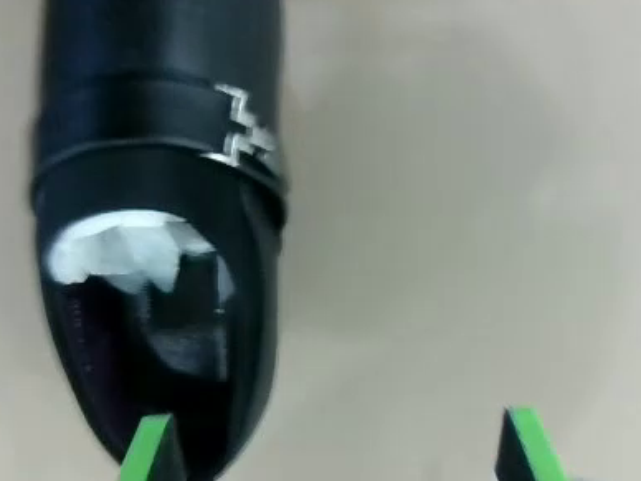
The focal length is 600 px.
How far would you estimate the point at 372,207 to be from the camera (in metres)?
0.257

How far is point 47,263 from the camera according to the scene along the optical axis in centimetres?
15.7

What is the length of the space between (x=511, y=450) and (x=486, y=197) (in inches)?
6.10

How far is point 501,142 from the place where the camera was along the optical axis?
25.2 cm

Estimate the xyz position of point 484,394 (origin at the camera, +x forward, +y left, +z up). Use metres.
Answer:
(0.295, -0.085, -0.079)

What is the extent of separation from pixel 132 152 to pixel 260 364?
3.15 inches

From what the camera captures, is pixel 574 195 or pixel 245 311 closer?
pixel 245 311

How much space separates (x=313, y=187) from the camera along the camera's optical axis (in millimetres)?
252

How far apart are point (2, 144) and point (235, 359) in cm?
14.5

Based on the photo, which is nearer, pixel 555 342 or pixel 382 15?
pixel 382 15

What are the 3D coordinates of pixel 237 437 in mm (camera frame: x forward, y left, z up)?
(187, 27, -64)

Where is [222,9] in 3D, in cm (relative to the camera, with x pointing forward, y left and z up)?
(17.5, 3.1, 7.2)

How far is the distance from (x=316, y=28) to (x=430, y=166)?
0.075m

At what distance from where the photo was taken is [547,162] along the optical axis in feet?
0.842

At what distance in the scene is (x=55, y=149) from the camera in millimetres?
153

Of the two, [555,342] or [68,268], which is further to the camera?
[555,342]

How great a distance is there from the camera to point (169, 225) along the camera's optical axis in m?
0.154

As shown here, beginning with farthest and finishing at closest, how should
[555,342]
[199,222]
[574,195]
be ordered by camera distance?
[555,342] > [574,195] > [199,222]

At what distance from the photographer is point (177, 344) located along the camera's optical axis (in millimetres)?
179

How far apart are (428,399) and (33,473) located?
0.719 feet

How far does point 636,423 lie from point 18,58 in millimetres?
379

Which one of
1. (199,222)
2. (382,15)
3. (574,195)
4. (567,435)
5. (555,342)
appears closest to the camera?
(199,222)

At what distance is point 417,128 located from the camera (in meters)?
0.247
